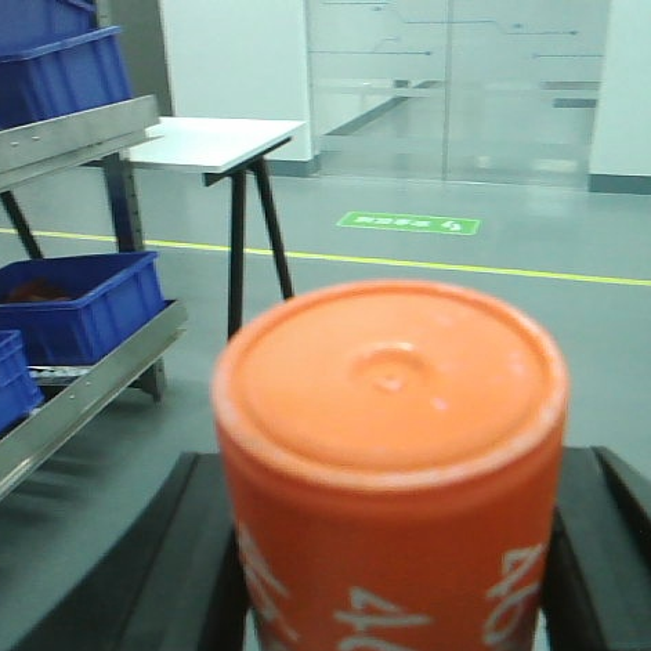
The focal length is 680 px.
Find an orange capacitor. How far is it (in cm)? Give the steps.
Position in the image: (389, 456)
Opposite edges: (225, 472), (559, 472)
Size in the image = 559 − 225 = 334 px
Physical size ≈ 4.0 cm
Depth = focal length × physical size / size in the image = 680 × 4.0 / 334 = 8.1 cm
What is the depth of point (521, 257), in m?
3.147
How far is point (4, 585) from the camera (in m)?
1.458
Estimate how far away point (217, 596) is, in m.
0.082
